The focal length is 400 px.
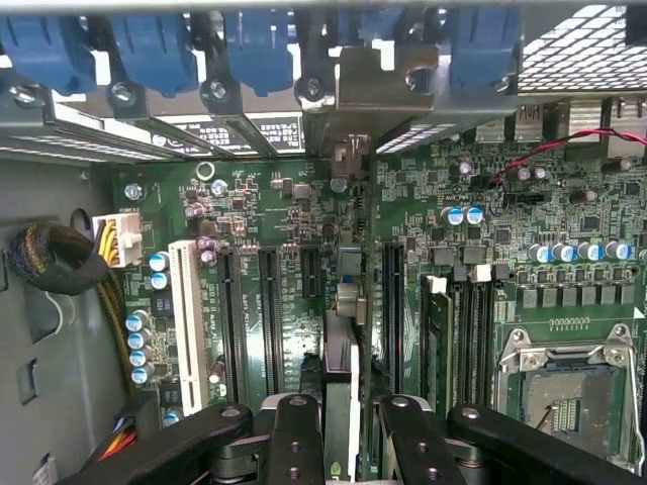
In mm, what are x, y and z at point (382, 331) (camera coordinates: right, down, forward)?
(31, 44, 205)

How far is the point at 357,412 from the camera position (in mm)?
126

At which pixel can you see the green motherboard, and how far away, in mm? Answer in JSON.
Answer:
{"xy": [272, 212], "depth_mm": 199}

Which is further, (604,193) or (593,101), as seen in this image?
(604,193)

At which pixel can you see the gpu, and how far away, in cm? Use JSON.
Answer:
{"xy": [342, 353], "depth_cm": 13.6}

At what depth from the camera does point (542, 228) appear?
0.667ft

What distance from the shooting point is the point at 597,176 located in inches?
7.87

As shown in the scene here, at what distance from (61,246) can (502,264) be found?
7.40 inches

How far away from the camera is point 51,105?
8.5 cm

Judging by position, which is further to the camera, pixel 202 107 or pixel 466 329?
pixel 466 329

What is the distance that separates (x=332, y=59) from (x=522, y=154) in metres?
0.149

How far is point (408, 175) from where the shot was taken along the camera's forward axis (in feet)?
0.649

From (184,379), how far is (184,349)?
1.6 centimetres

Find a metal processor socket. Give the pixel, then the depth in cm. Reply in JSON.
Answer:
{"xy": [566, 384], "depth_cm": 21.3}

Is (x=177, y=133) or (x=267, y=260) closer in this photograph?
(x=177, y=133)

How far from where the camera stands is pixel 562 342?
212 millimetres

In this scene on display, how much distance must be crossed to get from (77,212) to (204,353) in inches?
3.55

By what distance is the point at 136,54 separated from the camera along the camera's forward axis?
7.1 cm

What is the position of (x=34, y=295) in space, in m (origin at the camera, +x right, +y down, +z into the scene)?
(-0.109, 0.018, 0.149)

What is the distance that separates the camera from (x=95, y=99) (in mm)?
86
